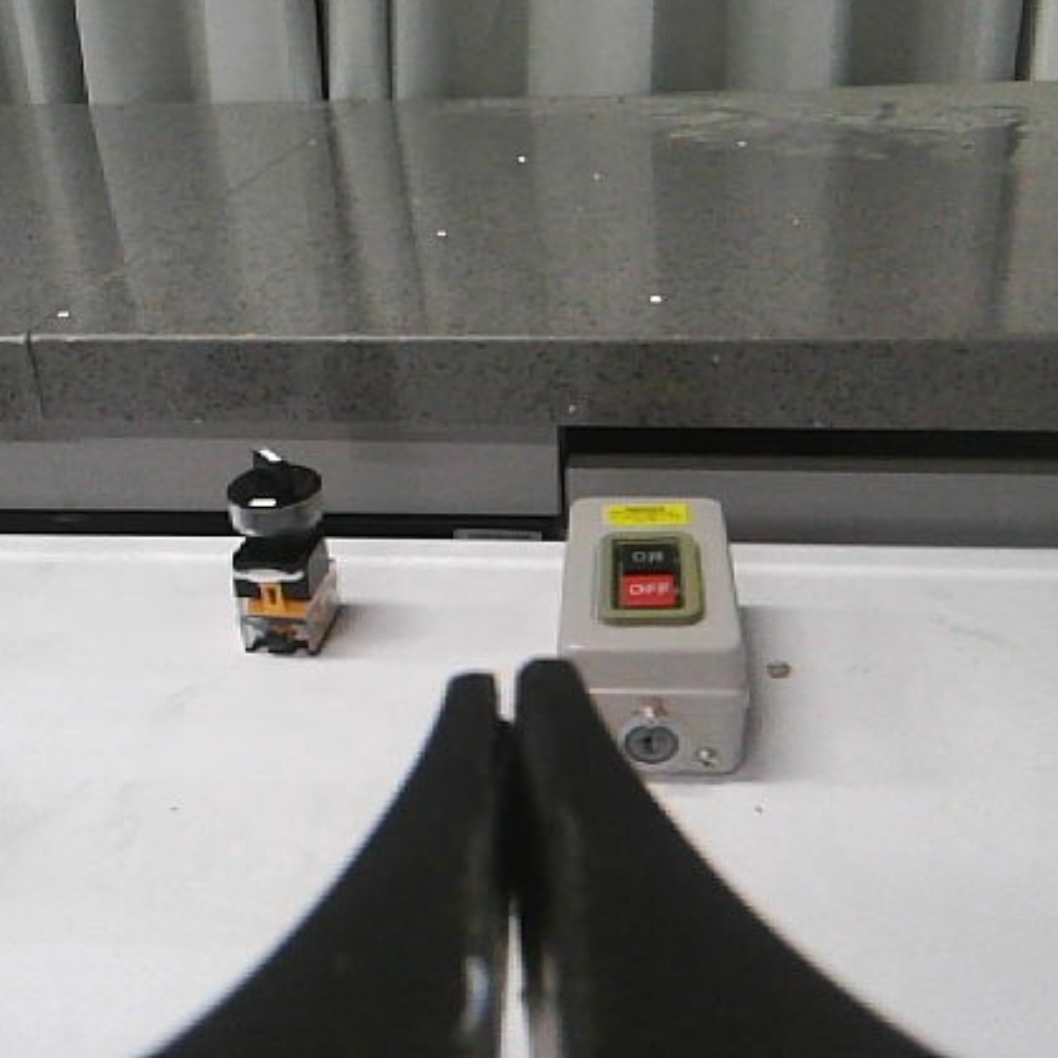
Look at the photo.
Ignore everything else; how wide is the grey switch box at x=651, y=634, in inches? about 2.2 in
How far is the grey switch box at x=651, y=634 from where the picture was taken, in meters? about 0.385 m
